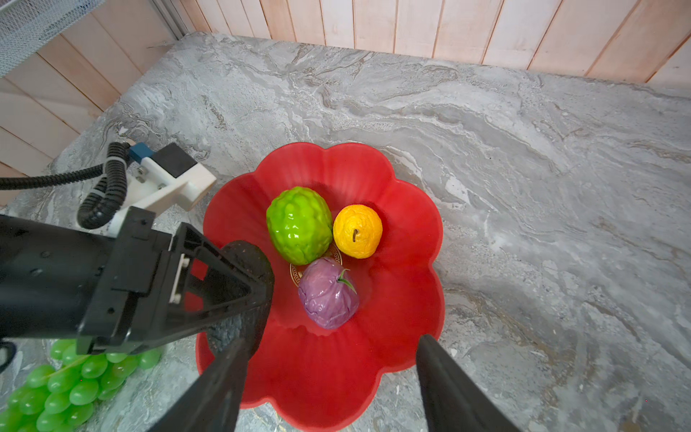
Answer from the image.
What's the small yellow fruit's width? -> 4.7 cm.
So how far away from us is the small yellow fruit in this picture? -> 21.8 cm.
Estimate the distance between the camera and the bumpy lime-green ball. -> 22.3 cm.
